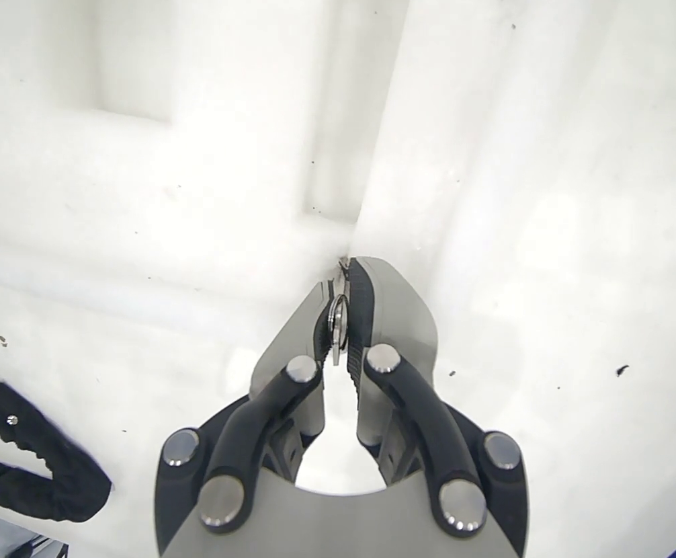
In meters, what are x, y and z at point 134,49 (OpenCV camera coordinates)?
(-0.074, -0.083, 0.114)

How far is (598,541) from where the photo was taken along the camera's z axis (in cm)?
23.1

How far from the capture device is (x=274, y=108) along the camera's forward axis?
0.114m

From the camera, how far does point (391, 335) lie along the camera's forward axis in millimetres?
93

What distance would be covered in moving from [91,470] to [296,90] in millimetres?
325

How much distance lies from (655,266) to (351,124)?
0.535 ft

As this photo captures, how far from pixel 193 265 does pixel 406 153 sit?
0.098 metres

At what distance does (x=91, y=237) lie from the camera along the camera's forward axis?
0.461 ft

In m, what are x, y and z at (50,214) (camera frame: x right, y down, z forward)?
(-0.125, -0.028, 0.139)

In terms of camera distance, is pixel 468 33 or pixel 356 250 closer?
pixel 468 33

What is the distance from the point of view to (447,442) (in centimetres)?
6.6

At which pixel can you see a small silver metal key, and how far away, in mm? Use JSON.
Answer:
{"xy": [338, 323], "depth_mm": 109}

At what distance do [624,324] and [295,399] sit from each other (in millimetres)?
182

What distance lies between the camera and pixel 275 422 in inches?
2.89

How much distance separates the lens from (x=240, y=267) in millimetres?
138

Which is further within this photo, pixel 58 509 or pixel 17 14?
pixel 58 509

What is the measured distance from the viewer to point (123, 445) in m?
0.255

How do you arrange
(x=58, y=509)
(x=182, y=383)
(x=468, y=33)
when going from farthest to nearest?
(x=58, y=509), (x=182, y=383), (x=468, y=33)
